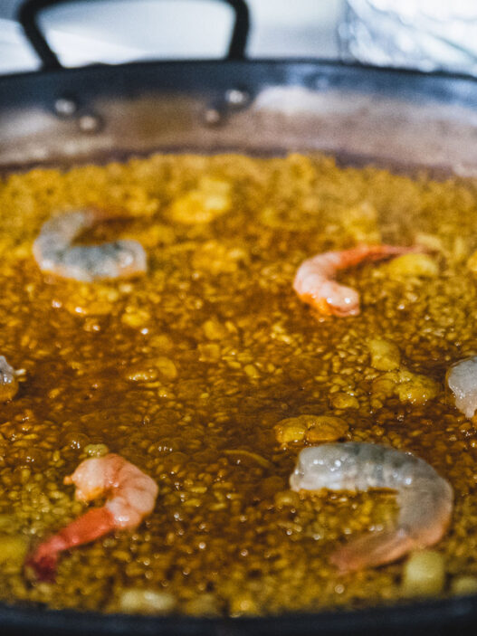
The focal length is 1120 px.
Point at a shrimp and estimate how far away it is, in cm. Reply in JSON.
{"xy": [380, 474], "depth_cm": 40.7}
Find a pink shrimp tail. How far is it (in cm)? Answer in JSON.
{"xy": [326, 272], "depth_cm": 51.5}
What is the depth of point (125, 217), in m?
0.574
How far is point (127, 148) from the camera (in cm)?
62.5
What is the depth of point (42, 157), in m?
0.614
